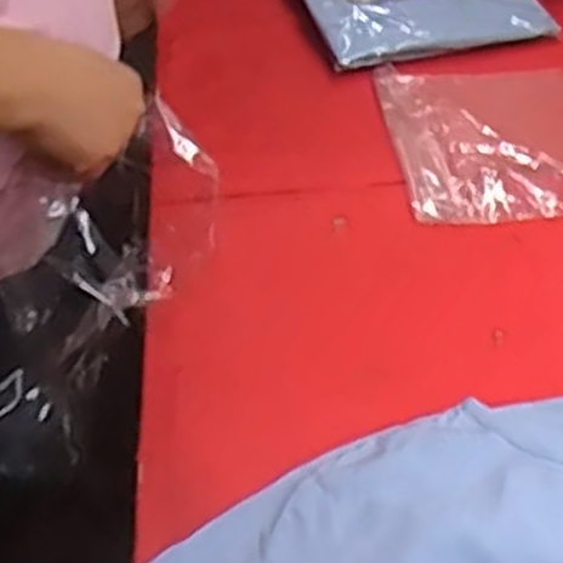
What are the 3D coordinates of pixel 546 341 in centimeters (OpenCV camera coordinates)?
(19.4, 4.4, 68.5)

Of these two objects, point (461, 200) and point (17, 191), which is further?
point (461, 200)

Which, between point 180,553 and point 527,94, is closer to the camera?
point 180,553

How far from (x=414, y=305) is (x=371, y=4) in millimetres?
421

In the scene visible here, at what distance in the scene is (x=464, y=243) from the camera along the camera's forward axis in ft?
2.536

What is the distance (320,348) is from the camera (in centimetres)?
68.7

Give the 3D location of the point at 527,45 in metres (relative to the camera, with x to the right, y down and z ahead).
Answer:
(0.263, -0.253, 0.984)

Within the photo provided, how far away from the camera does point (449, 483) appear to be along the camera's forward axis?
55.0 centimetres

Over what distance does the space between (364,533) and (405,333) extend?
19.6cm

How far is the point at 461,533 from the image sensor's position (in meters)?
0.528

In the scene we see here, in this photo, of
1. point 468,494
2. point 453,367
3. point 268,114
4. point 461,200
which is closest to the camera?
point 468,494

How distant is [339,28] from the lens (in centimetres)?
96.5

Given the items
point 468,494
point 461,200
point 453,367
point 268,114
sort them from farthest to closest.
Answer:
1. point 268,114
2. point 461,200
3. point 453,367
4. point 468,494

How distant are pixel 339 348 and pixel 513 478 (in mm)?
178

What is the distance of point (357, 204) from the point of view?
80.4 centimetres

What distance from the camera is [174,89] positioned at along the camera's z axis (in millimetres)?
934

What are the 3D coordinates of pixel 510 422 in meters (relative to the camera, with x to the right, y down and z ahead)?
(0.145, 0.089, 0.598)

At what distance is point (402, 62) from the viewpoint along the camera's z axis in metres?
0.949

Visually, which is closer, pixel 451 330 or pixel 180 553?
pixel 180 553

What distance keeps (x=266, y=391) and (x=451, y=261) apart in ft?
0.632

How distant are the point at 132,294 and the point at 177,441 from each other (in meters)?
0.112

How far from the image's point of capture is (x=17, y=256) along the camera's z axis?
738 mm

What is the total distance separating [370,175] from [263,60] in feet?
0.673
